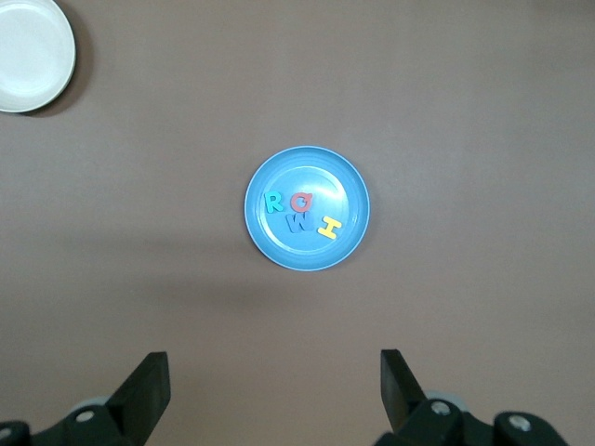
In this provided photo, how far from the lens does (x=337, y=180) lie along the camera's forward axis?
1.901 ft

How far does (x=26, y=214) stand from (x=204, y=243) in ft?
1.000

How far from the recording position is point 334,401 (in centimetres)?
61.1

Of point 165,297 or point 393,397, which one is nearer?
point 393,397

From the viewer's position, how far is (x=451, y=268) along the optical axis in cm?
59.3

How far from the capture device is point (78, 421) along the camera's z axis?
0.328ft

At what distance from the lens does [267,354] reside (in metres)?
0.608

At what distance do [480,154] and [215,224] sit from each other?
17.63 inches

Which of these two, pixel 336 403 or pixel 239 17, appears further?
pixel 336 403

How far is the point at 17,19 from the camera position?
57.3 centimetres

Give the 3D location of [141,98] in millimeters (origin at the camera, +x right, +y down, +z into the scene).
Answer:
(-258, -207, 584)

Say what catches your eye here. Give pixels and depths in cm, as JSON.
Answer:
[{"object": "blue plate", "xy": [280, 245], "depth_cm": 58.6}, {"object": "cream plate", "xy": [28, 56], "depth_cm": 57.8}]

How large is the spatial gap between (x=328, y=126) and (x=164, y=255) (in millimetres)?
345

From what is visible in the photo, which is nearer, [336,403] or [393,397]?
[393,397]

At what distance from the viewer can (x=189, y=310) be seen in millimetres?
605

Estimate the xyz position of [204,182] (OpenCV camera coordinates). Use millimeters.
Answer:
(-155, -69, 592)

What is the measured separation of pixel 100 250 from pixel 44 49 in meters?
0.337

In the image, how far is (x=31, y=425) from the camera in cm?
62.3
